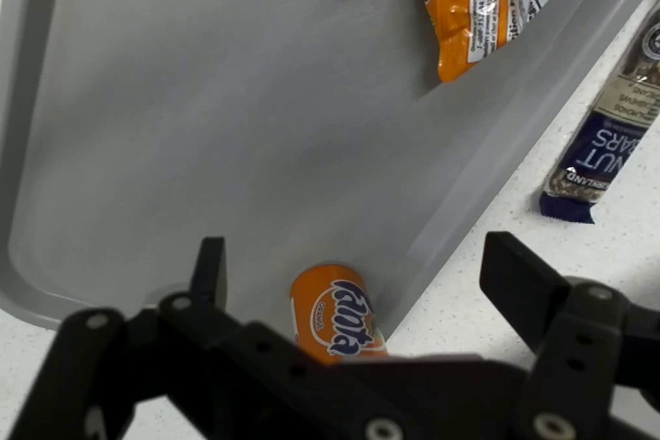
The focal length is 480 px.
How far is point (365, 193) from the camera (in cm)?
32.1
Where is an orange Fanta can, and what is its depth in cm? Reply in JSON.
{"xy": [334, 320], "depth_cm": 29.4}
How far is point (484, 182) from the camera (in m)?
0.31
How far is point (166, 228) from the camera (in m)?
0.33
